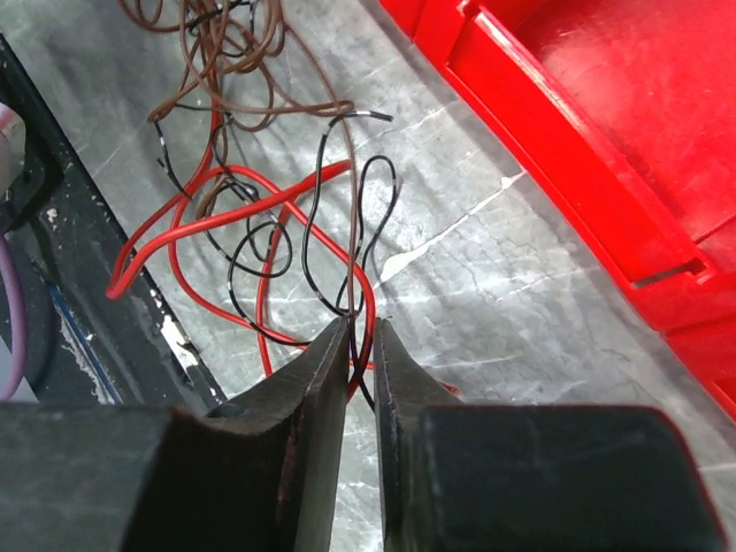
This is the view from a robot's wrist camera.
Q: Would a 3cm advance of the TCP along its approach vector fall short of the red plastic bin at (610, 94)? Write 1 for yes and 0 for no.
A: 1
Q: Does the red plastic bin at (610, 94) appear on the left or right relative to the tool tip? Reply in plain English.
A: To reach the red plastic bin at (610, 94), the hand has to go right.
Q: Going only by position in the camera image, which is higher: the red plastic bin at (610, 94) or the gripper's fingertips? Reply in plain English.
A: In the camera image, the red plastic bin at (610, 94) appears higher than the gripper's fingertips.
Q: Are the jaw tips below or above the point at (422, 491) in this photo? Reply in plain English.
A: The jaw tips appear above the point at (422, 491) in the photo.
